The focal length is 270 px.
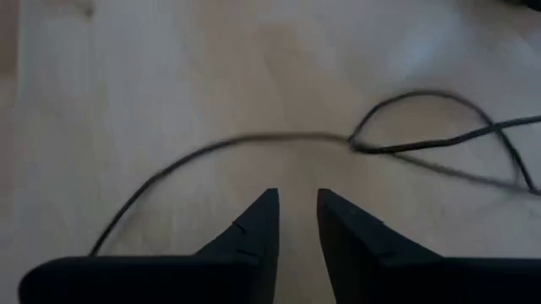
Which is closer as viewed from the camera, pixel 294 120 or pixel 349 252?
pixel 349 252

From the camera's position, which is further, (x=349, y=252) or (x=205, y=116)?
(x=205, y=116)

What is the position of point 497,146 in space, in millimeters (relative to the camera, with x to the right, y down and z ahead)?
(120, -3, 145)

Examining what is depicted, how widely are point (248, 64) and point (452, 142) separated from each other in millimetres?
119

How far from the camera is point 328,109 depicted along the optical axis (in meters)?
0.148

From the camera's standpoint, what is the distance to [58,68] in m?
0.148

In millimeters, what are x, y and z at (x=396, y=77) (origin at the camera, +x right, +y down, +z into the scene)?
(73, -45, 161)

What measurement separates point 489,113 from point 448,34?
62 millimetres

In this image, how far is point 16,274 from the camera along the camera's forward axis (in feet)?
0.347

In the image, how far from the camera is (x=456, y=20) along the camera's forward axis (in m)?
0.186

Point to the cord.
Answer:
(253, 138)

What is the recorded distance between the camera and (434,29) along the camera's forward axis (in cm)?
18.1

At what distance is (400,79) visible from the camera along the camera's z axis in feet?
0.526

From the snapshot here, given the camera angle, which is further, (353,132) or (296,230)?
(353,132)

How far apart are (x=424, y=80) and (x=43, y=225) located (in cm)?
20.6

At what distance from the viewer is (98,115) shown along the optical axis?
13.7 centimetres

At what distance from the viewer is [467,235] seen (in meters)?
0.124

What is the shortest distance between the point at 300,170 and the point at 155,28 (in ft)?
0.403
